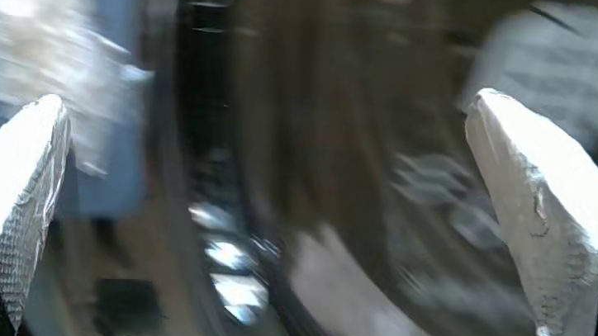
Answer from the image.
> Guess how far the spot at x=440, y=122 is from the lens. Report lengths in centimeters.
49.8 cm
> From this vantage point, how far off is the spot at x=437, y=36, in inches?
18.9 in
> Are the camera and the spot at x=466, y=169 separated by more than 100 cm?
No
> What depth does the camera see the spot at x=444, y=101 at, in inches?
19.2 in
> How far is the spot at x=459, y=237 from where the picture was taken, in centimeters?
49.4 cm
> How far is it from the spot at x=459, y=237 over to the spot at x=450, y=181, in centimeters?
4.9 cm
